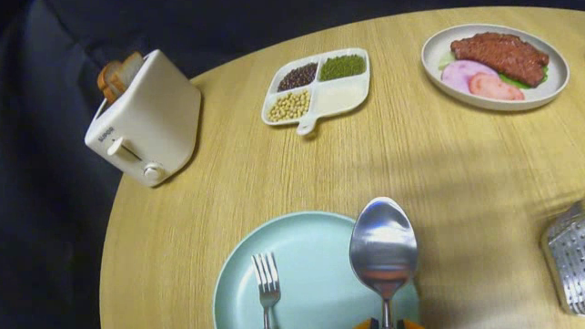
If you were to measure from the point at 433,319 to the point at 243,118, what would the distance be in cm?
43.9

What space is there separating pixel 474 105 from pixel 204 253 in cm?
40.3

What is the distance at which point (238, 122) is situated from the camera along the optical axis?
1.667 ft

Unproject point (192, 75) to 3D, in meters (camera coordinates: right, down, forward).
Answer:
(-0.355, -0.341, 0.925)

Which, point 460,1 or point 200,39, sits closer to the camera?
point 460,1

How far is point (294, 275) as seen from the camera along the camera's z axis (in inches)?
11.22

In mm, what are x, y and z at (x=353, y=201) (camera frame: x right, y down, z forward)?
(65, 46, 313)

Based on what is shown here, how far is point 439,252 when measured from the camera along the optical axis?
0.236m

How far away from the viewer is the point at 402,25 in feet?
1.643

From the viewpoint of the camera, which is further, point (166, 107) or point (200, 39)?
point (200, 39)

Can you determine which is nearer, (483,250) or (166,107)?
(483,250)

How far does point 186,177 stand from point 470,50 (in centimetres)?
49.3

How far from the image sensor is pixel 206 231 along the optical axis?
393mm

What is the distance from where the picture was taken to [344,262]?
0.266 m

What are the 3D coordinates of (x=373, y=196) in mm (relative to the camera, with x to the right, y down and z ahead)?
(85, 38, 305)

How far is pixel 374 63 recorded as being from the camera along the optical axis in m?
0.449

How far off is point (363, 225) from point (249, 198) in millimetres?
242

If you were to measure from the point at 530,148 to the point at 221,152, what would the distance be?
1.429 feet

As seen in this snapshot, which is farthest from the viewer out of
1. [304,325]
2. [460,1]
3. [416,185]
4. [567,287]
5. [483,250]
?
[460,1]

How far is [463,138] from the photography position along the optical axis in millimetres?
295

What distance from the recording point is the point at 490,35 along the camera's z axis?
0.350 m

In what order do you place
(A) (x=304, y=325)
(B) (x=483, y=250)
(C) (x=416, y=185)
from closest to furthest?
(B) (x=483, y=250), (A) (x=304, y=325), (C) (x=416, y=185)

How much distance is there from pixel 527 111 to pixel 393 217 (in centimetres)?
27.0
